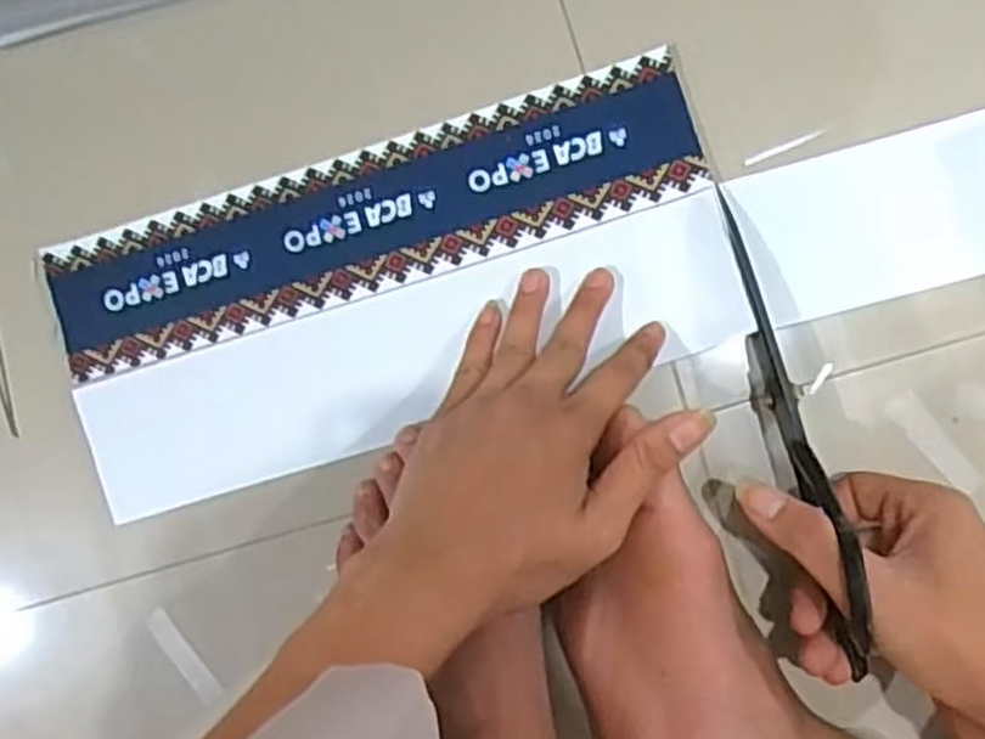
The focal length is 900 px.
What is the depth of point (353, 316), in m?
0.446
